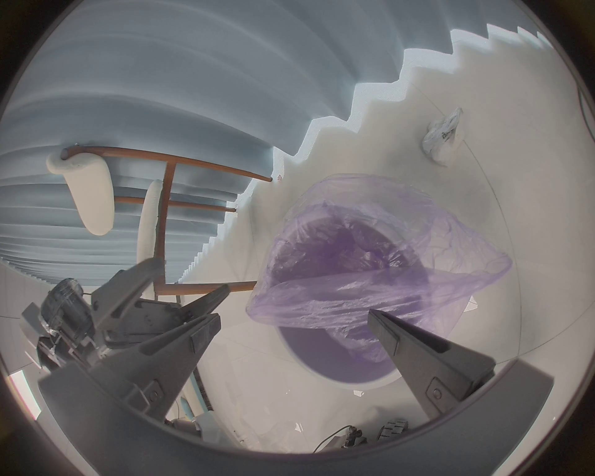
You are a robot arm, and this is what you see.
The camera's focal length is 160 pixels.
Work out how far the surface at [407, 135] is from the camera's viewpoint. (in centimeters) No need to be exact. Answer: The camera is 30 cm from the surface at [407, 135].
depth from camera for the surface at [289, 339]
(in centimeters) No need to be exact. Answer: The depth is 22 cm.
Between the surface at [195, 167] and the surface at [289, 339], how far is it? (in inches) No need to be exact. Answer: About 25 in.
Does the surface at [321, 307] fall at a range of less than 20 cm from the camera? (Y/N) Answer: Y
